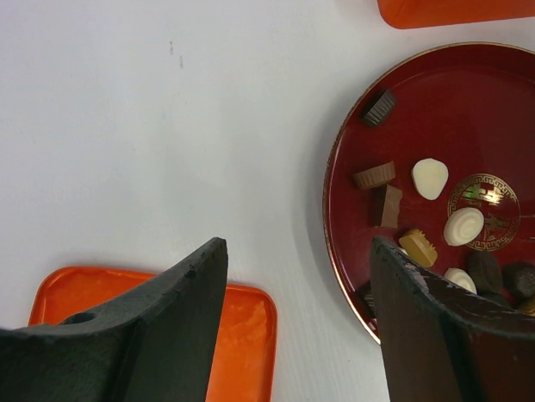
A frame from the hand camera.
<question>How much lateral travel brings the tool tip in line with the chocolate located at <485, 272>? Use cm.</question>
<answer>Right by 15.6 centimeters</answer>
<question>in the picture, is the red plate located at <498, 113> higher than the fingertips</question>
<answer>Yes</answer>
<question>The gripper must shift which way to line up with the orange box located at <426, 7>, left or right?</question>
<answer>Right</answer>
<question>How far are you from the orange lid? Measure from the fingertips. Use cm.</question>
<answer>23.3 centimeters</answer>
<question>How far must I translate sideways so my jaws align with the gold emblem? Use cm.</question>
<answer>Right by 16.6 centimeters</answer>
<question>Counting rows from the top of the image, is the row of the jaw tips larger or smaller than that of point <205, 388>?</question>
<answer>Smaller</answer>
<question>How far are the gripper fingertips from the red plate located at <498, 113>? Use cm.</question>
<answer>29.1 centimeters</answer>
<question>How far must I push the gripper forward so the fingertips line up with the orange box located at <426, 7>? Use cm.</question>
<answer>25.5 centimeters</answer>
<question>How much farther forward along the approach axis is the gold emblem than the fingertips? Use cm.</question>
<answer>13.4 centimeters</answer>
